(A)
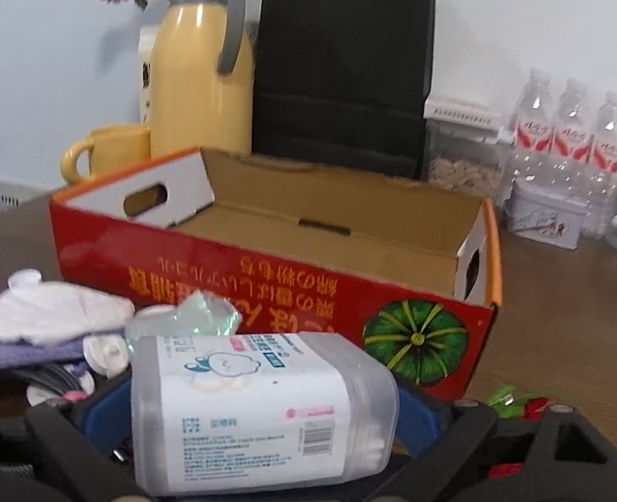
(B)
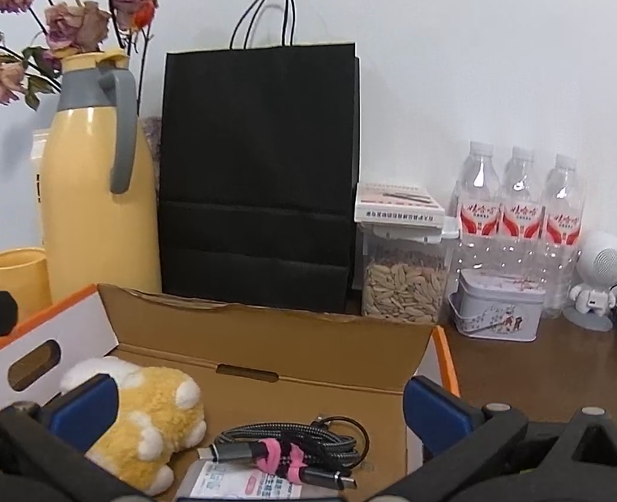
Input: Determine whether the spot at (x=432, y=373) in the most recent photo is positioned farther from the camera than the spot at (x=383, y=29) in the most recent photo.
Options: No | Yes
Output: No
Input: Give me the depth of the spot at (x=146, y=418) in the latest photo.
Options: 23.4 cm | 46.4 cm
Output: 23.4 cm
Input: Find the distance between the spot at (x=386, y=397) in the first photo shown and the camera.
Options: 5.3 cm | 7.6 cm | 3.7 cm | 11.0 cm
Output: 11.0 cm
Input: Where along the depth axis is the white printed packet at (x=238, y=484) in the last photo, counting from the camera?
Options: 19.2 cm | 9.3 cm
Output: 19.2 cm
